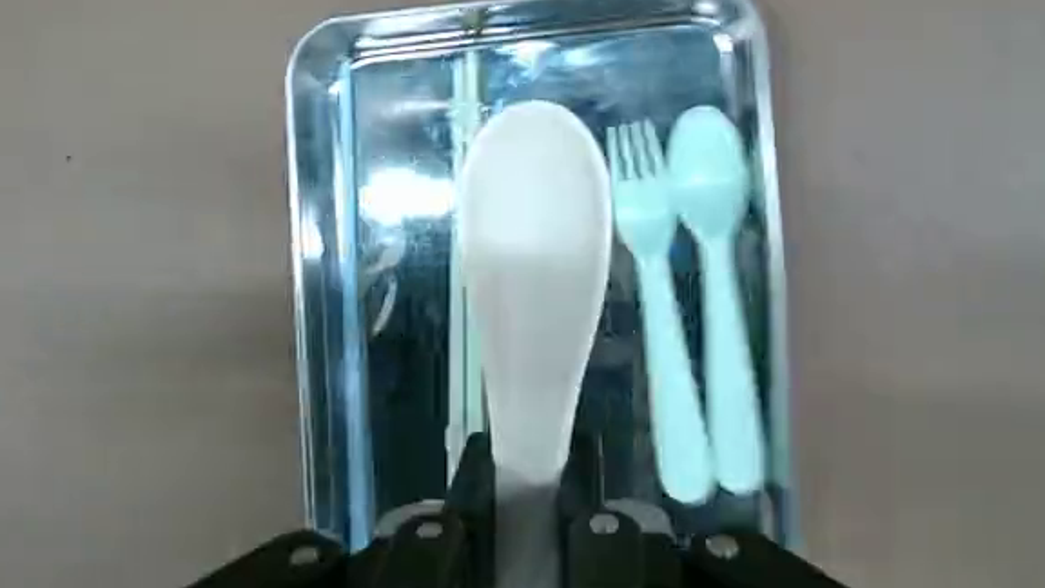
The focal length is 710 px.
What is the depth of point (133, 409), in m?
0.339
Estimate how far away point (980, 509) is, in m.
0.275
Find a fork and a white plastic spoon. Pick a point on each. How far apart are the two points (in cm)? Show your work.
Fork: pixel (641, 195), depth ≈ 29.4 cm
White plastic spoon: pixel (532, 186), depth ≈ 14.2 cm
Offset across the image ≈ 3.6 cm
Depth offset = 29.4 - 14.2 = 15.2 cm
Straight-line distance = sqrt(offset across the image^2 + depth offset^2) = sqrt(3.6^2 + 15.2^2) = 15.6 cm
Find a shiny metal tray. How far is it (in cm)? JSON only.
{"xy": [390, 88], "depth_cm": 32.1}
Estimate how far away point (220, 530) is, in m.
0.329
